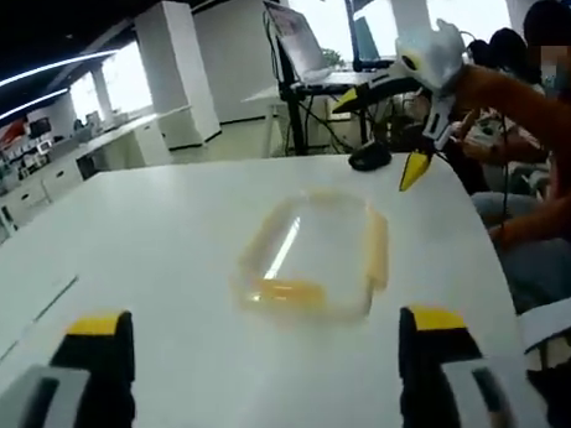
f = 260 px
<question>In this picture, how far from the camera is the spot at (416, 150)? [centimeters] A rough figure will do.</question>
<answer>27 cm.</answer>
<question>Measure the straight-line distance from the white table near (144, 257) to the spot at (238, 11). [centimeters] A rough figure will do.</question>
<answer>501 cm.</answer>
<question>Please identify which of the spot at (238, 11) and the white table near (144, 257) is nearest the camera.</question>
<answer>The white table near (144, 257).</answer>
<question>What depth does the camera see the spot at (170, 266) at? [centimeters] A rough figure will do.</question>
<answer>32 cm.</answer>
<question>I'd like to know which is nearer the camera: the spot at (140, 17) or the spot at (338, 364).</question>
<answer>The spot at (338, 364).</answer>
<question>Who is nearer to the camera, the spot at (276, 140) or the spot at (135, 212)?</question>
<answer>The spot at (135, 212).</answer>
